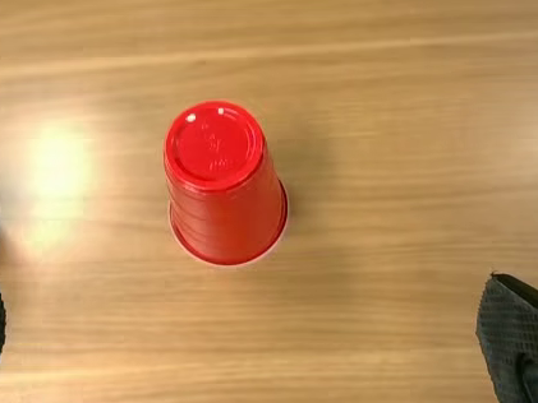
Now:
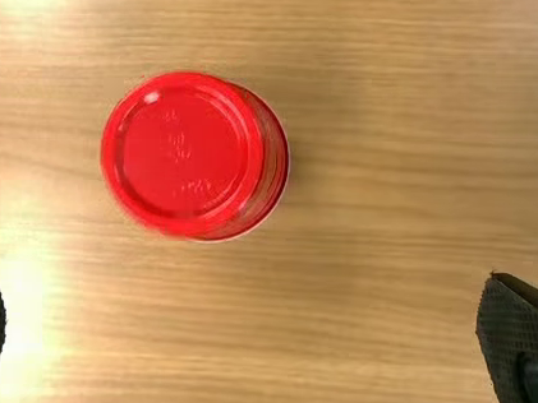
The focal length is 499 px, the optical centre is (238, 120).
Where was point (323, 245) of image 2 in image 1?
[323, 260]
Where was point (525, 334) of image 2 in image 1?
on the gripper
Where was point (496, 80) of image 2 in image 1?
[427, 133]
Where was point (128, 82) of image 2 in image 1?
hidden
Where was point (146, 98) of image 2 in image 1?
[188, 118]
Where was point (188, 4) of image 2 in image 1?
hidden
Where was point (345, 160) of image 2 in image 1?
[329, 197]
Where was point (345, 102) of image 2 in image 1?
[323, 158]
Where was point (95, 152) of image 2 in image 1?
[144, 210]
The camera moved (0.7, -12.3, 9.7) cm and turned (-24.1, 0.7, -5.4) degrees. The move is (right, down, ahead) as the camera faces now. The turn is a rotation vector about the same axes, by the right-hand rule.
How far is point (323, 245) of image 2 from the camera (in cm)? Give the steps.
Match in image 1: (323, 260)
Lens distortion: small
Without the rotation = (323, 260) rotated by (24.1, -0.7, 5.4) degrees = (311, 53)
Shift in y = 53 - 245 = -192 px
Pixels from centre = 53 - 120 = -67 px
Depth = (focal length × move down - pixels from centre × move ahead) / shift = (499 × (-12.3) - (-67) × 9.7) / (-192) = (-6137.7 - (-649.9)) / (-192) = -5487.8 / (-192) = 28.6 cm
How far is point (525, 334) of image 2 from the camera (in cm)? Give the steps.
Match in image 1: it moves with the camera, so can't triangulate
Depth ≈ 7.9 cm
